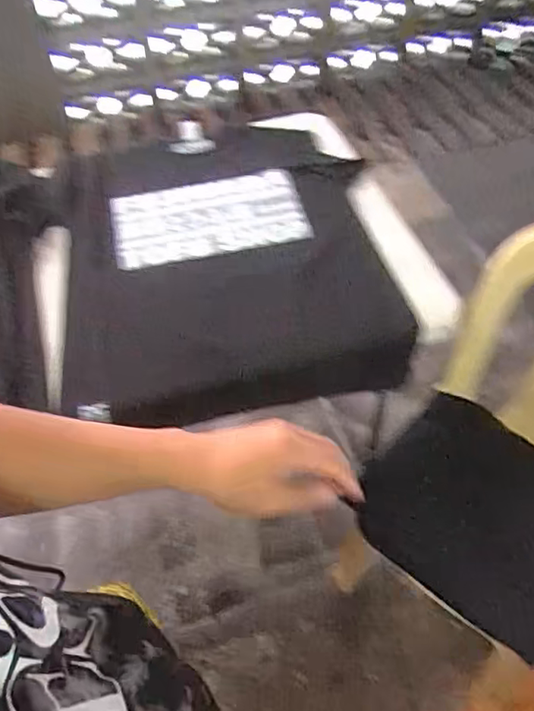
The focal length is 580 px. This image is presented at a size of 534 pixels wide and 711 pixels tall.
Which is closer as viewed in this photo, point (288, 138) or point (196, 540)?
point (288, 138)

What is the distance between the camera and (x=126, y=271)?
3.202 ft

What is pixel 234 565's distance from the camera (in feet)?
4.679

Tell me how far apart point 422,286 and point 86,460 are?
61.7cm

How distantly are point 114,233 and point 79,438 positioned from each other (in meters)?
0.615

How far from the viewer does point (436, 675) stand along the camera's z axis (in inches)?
49.43

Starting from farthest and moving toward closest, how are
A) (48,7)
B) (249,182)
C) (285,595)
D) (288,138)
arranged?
1. (48,7)
2. (285,595)
3. (288,138)
4. (249,182)

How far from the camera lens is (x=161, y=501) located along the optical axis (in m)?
1.496

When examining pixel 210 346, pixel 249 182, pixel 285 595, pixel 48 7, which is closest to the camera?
pixel 210 346

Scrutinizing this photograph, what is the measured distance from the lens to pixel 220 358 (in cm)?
90.9

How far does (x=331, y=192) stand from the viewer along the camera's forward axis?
3.481ft

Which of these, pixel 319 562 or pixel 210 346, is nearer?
pixel 210 346

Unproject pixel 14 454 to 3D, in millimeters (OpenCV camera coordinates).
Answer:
(-190, 74, 434)

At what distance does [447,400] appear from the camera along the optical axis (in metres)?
1.167

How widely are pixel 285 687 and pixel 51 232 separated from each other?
1068 mm

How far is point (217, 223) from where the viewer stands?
1.030 metres

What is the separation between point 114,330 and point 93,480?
0.527 m

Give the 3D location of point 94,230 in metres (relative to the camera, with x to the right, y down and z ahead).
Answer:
(-0.307, -0.223, 1.022)

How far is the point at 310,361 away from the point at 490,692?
0.861m

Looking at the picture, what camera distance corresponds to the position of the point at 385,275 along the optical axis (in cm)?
94.8

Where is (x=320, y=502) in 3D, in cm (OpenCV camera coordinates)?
(4.3, 11.9, 47.5)

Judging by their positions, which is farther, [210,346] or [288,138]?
[288,138]

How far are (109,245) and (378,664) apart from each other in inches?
41.23
